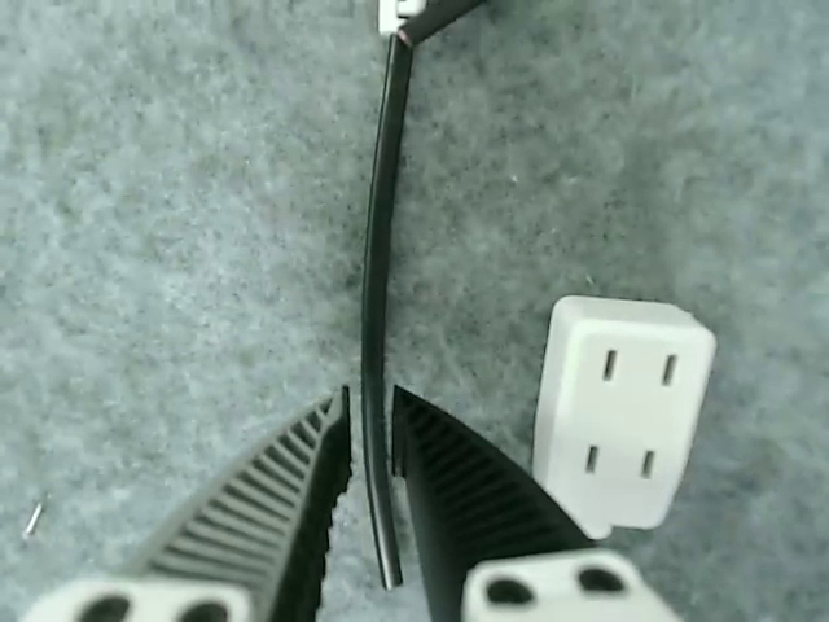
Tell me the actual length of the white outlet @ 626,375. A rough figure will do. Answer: 6 cm or so.
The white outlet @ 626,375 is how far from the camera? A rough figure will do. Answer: 12 cm, roughly.
